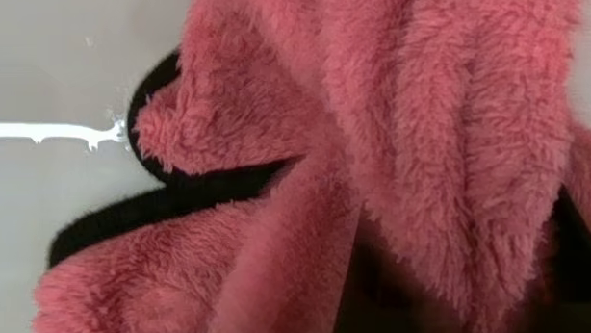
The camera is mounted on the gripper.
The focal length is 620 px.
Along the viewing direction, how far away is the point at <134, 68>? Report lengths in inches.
6.1

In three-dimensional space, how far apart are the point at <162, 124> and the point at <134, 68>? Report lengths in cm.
1.7

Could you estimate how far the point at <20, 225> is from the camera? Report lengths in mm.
157

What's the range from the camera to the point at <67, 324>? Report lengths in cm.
14.4

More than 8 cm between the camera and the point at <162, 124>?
Yes.

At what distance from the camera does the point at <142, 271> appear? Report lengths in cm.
14.6

